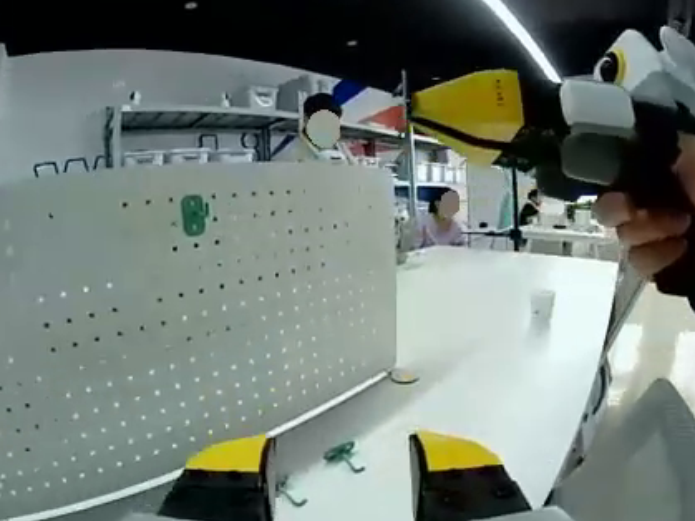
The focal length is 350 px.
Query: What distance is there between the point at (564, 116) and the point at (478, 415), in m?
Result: around 0.47m
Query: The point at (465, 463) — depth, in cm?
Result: around 8cm
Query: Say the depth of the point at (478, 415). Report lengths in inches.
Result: around 18in
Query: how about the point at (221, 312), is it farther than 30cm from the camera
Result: yes
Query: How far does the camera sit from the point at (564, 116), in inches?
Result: around 4in
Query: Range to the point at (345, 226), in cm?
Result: around 51cm
